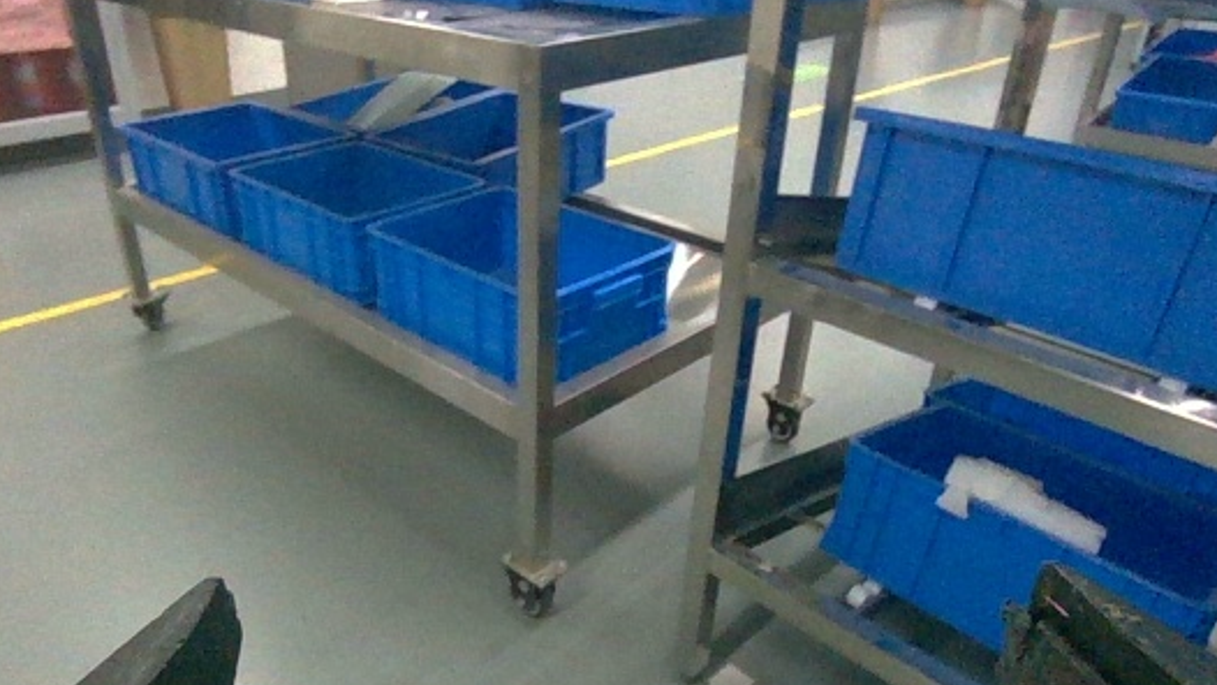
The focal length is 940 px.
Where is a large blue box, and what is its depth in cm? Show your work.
Location: (1127, 255)
Edges: (1047, 332), (1089, 150)
Size in the image = sqrt((1089 - 1047)**2 + (332 - 150)**2) = 187 px
Actual size ~ 16.9 cm
Distance = focal length * actual size / size in the image = 940 * 16.9 / 187 = 85.0 cm
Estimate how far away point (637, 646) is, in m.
1.456
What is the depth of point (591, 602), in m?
1.539
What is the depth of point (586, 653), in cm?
144.0
